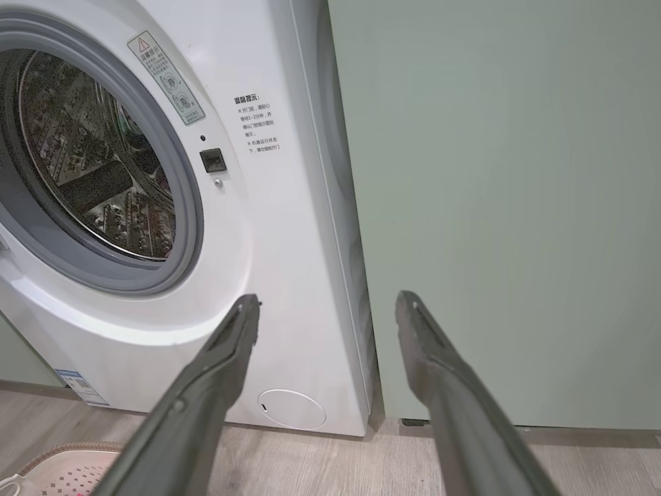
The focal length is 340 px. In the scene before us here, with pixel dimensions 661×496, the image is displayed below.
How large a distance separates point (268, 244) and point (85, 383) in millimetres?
578

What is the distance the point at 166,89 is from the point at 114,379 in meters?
0.555

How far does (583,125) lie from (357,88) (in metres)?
0.174

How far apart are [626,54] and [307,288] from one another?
1.089ft

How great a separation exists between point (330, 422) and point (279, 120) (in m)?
0.464

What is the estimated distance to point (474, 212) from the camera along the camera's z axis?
0.305m

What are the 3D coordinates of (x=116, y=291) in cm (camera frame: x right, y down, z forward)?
(-31.3, 6.4, 48.3)

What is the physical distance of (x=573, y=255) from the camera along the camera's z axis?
0.313 meters

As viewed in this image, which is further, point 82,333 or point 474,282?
point 82,333

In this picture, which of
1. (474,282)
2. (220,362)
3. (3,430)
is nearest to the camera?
(220,362)

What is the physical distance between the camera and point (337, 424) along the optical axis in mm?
534

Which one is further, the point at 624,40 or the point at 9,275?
the point at 9,275

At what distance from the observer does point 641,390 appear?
393 millimetres

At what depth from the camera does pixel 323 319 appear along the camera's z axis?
40.6 centimetres

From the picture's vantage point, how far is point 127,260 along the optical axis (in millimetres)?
526

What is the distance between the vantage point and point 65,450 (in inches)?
18.62

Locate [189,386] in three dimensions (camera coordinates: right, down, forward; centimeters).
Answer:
(-2.9, 2.8, 6.8)

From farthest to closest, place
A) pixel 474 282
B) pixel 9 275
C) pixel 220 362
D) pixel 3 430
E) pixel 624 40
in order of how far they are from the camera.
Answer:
pixel 3 430 > pixel 9 275 > pixel 474 282 > pixel 624 40 > pixel 220 362

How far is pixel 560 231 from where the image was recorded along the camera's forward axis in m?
0.302

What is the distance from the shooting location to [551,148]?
0.266 m

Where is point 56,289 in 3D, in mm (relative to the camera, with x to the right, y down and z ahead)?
(-433, 66, 512)

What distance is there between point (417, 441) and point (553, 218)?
1.419ft
